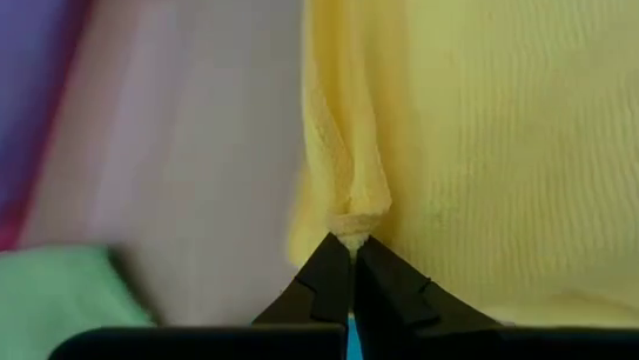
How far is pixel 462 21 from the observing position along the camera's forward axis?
0.144 metres

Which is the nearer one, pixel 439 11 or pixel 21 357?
pixel 439 11

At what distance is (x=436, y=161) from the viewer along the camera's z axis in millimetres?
139

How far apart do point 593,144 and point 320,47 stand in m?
0.100

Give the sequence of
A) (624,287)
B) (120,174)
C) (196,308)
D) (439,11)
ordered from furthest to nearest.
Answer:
(120,174)
(196,308)
(439,11)
(624,287)

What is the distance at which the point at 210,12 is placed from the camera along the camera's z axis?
0.203 metres

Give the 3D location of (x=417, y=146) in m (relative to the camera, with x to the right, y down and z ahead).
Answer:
(0.036, -0.012, 0.142)

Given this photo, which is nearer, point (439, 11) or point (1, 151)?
point (439, 11)

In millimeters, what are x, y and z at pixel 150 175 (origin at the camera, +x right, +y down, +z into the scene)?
(-91, -2, 202)

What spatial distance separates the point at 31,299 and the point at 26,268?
1.8 centimetres

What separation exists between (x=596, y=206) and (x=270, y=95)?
0.438 ft

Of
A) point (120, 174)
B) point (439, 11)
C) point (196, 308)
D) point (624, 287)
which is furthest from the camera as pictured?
point (120, 174)

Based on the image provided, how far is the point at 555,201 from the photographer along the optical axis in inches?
4.92

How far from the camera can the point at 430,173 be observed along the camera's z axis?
139 mm

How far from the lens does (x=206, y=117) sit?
19.3 centimetres

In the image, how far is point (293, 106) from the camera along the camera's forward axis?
173mm

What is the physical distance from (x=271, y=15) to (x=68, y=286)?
17.5 centimetres

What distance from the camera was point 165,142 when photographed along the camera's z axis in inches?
7.93

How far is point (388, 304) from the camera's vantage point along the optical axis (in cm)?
6.6

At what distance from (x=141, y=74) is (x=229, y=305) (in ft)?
0.464

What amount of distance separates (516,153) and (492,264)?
39 mm

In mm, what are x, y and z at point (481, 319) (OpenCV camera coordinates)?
(27, 23, 62)

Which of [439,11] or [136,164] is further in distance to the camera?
[136,164]
